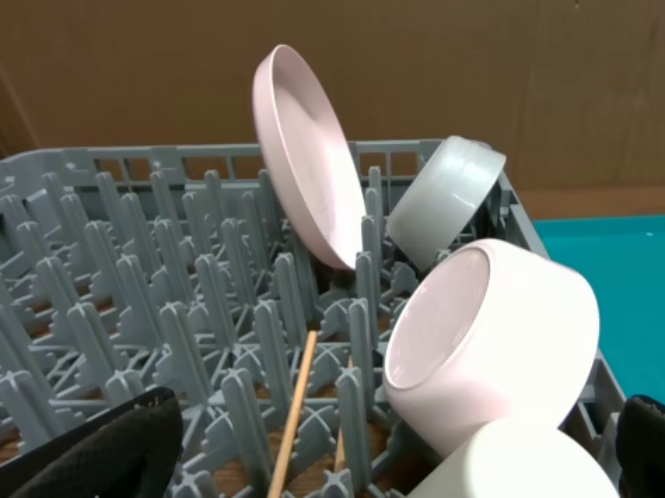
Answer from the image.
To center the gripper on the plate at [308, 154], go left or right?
left
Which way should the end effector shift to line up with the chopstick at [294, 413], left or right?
left
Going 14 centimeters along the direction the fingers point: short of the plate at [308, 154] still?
yes
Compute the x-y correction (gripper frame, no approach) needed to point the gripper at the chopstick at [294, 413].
left: 6.3 centimeters, down: 13.1 centimeters
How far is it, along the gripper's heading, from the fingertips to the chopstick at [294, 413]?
about 12.9 centimeters
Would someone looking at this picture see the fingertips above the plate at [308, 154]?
no
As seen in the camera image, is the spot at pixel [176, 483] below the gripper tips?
yes
